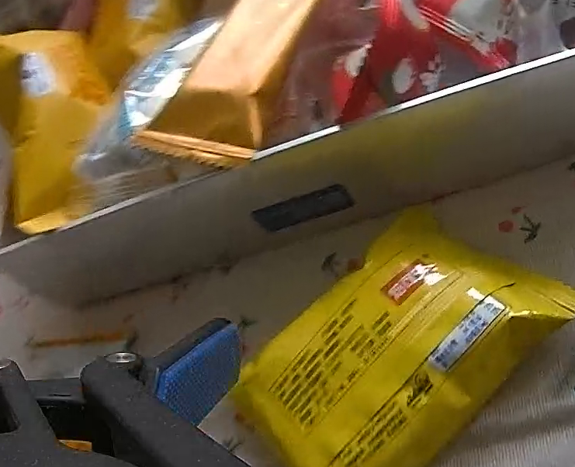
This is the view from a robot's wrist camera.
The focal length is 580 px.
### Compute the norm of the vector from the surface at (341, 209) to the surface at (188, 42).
3.8 inches

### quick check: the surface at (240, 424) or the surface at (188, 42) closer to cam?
the surface at (240, 424)

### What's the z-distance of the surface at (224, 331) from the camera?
5.0 inches

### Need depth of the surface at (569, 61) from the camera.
5.5 inches

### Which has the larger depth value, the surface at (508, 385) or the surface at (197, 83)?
the surface at (197, 83)

